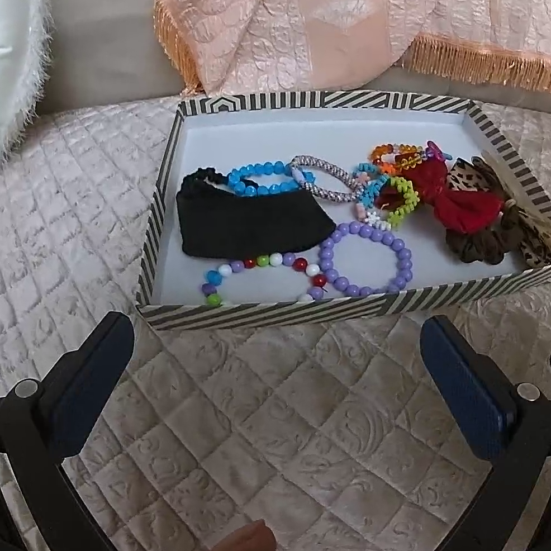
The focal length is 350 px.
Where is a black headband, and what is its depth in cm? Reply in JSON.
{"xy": [248, 223], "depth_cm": 22.5}
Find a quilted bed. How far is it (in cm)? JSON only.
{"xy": [281, 446], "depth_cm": 16.4}
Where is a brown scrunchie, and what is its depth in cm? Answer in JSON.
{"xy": [481, 245], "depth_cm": 22.6}
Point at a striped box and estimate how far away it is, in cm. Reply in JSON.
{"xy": [336, 307], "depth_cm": 19.4}
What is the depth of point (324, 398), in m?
0.183
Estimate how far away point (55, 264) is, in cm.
24.8
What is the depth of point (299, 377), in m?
0.193
